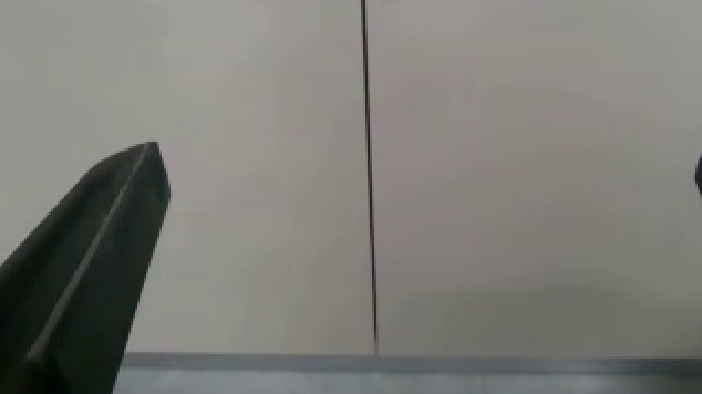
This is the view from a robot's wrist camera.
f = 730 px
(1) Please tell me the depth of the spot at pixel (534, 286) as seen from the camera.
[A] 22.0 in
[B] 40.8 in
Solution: [A] 22.0 in
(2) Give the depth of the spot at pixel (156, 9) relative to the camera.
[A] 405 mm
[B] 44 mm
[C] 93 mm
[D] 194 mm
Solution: [A] 405 mm
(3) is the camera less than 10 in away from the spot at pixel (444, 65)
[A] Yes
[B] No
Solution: [B] No
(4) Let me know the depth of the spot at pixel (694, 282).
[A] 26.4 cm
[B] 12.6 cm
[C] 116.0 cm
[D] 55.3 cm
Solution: [D] 55.3 cm
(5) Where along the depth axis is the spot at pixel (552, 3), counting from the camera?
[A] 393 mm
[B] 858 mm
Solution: [A] 393 mm
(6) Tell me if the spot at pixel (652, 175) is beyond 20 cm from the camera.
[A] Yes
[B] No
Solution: [A] Yes
